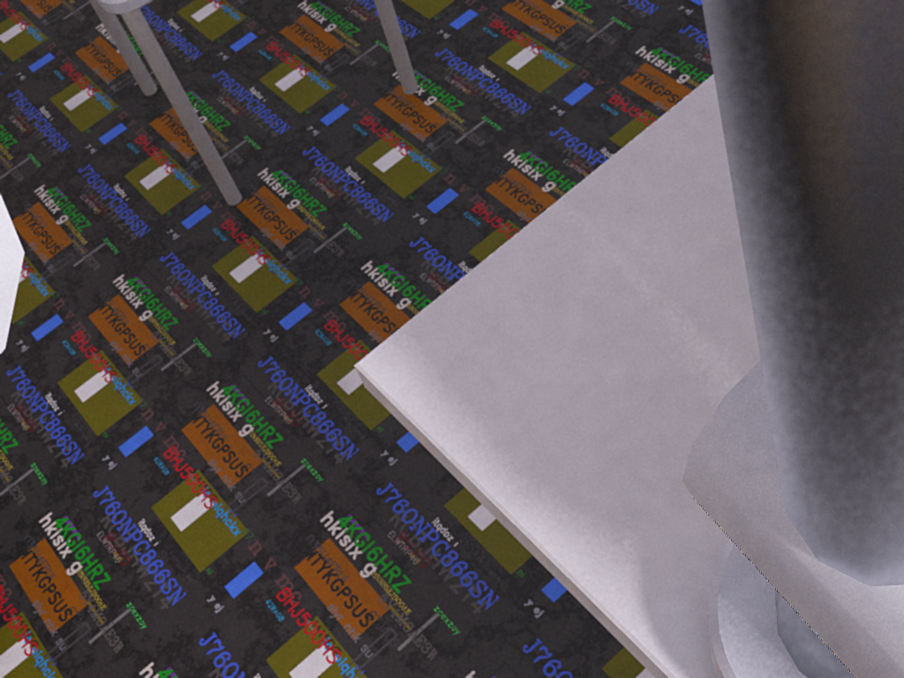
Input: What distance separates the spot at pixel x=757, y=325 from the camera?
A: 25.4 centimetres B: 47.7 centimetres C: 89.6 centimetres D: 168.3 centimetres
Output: A
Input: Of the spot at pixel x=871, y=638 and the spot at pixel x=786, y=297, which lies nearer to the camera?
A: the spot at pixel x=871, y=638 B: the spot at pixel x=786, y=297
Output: B
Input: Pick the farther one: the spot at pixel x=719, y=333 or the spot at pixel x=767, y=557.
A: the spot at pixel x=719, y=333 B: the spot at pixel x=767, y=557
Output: A
